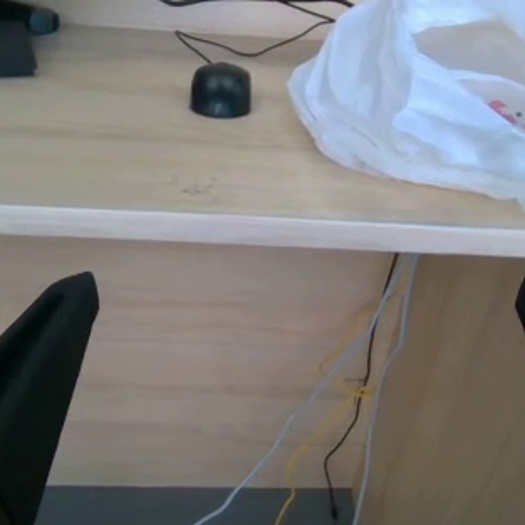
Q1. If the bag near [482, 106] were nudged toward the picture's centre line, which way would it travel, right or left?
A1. left

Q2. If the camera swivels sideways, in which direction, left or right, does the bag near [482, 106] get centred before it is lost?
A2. right

